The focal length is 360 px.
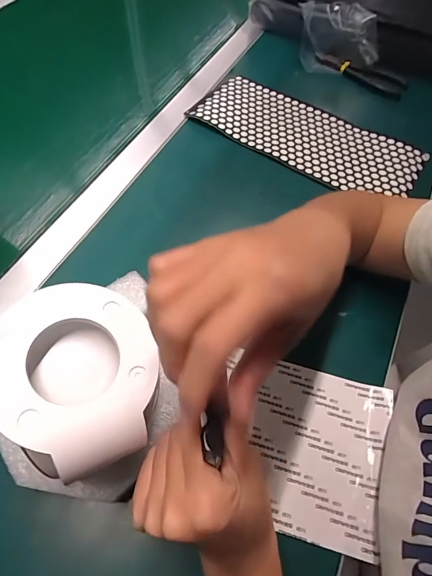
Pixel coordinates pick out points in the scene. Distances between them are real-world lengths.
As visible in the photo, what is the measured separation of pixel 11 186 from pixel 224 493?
5.263 ft

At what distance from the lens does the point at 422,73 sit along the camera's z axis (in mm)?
604

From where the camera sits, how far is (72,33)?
3.542ft

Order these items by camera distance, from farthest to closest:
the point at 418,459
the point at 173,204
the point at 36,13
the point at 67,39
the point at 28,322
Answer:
the point at 67,39 → the point at 36,13 → the point at 173,204 → the point at 418,459 → the point at 28,322

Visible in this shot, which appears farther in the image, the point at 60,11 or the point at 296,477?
the point at 60,11

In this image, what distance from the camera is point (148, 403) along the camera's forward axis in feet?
0.662

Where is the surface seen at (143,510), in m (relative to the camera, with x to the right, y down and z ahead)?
(-0.039, 0.119, 0.195)

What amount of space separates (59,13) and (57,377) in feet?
3.951

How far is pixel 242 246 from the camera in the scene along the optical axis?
0.536 ft

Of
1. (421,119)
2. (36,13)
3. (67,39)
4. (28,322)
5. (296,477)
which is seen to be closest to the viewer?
(28,322)

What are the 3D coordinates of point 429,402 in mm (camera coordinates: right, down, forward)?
(157, 84, 273)

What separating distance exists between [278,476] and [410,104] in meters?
0.649

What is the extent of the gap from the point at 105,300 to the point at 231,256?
0.320 ft

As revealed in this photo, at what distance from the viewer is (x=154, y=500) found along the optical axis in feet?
0.629

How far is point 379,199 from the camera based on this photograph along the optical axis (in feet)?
1.154

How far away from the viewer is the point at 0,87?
112.9cm

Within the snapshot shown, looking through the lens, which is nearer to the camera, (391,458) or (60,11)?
(391,458)

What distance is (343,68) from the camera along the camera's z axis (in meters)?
0.604

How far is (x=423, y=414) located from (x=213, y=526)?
0.192 metres

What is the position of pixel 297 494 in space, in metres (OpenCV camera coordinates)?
(0.065, 0.167, 0.297)

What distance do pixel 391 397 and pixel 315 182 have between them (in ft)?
0.906

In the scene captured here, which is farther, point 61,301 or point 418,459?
point 418,459

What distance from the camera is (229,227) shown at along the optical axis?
0.460 meters
